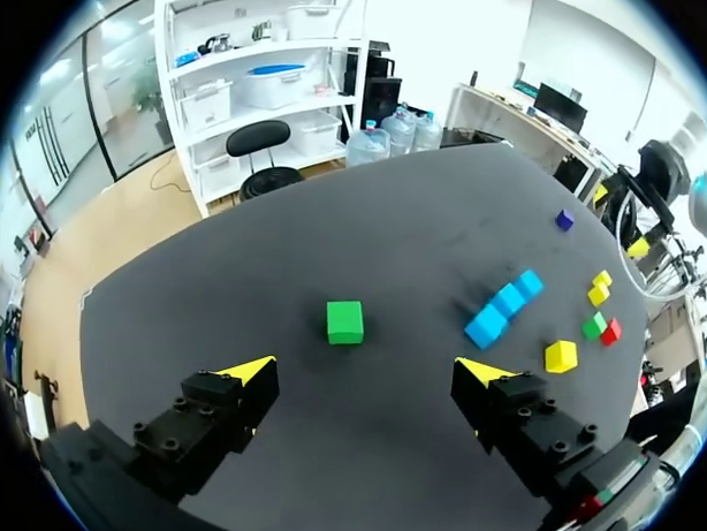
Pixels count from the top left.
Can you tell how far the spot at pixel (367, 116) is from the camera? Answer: 1.55m
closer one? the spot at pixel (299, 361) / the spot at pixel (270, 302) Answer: The spot at pixel (299, 361)
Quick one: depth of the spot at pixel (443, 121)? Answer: 2.36m
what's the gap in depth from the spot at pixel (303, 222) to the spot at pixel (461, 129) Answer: 2.17m
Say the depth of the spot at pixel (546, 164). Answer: 2.08m
